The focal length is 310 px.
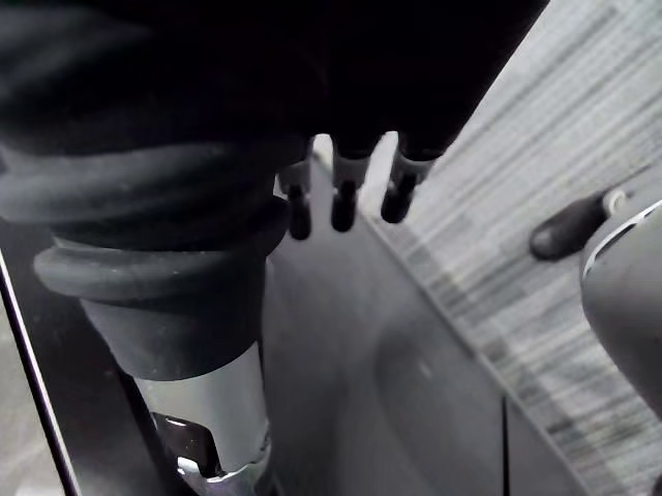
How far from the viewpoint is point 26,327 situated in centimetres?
8.0

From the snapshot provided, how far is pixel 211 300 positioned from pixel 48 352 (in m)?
0.059

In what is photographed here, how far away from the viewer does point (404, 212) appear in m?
0.169

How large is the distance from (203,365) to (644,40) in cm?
67.9

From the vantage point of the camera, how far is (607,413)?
470 mm

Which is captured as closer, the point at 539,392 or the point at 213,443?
the point at 213,443

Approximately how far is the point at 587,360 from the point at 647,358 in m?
0.460

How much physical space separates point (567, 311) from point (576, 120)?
29.7 cm

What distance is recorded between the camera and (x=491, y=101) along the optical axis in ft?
1.750

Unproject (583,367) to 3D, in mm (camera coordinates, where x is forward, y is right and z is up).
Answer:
(486, 407, -170)

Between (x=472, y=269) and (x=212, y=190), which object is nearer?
(x=212, y=190)

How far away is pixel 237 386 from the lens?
0.221 feet

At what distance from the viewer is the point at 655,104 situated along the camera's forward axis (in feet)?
1.393

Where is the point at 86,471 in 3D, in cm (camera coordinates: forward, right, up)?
(6.9, -5.4, -4.8)

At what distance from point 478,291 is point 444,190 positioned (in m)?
0.196

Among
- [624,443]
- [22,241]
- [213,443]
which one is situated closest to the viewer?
[213,443]

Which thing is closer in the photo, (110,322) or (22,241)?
(110,322)

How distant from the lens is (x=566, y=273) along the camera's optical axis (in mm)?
498

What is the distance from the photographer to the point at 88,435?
74 millimetres

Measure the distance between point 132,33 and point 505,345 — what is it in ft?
2.089

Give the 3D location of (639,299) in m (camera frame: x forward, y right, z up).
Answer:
(0.127, 0.130, -0.017)

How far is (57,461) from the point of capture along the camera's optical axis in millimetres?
67

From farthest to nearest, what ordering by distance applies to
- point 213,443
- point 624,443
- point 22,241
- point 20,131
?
point 624,443 > point 22,241 > point 213,443 > point 20,131
